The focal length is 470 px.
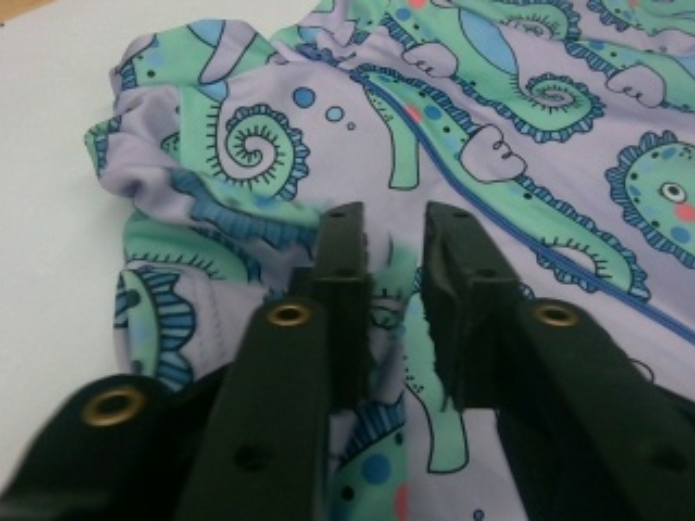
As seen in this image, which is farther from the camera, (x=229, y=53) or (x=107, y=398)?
(x=229, y=53)

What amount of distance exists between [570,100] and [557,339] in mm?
148

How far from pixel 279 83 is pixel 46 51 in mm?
119

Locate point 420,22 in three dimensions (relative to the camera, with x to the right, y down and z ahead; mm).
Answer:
(32, -103, 202)

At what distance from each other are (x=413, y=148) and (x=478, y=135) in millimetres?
28

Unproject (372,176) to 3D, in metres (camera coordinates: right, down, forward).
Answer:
(0.009, -0.028, 0.160)

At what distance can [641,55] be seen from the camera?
0.648 feet

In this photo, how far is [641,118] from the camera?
17.7 centimetres

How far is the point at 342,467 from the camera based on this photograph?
0.322 ft

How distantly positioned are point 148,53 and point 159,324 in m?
0.104

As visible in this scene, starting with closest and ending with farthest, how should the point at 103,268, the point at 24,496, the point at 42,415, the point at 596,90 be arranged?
1. the point at 24,496
2. the point at 42,415
3. the point at 103,268
4. the point at 596,90

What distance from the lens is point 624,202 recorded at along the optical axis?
166 mm

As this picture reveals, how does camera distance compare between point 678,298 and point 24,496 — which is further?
point 678,298

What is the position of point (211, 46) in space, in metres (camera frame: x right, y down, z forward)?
(-0.047, -0.074, 0.165)

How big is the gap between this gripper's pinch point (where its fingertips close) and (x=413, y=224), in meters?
0.049

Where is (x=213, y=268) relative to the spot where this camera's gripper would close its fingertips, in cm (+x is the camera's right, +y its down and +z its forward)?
(-5.1, 0.0, 2.6)

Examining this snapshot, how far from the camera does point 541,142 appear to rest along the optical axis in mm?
176

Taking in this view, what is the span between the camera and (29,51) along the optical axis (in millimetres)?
206

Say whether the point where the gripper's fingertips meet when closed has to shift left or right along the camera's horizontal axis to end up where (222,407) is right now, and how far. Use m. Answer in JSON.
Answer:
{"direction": "left", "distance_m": 0.028}

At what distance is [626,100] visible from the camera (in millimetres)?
186

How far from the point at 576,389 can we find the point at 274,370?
0.040m

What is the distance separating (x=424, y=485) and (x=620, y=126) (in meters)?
0.147

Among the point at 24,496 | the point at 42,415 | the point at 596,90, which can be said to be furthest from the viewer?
the point at 596,90

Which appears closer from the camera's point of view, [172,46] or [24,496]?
[24,496]

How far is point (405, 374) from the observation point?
125 mm

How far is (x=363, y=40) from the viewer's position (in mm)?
197

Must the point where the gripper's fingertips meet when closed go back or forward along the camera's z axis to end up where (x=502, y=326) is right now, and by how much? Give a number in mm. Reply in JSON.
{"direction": "back", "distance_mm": 31}
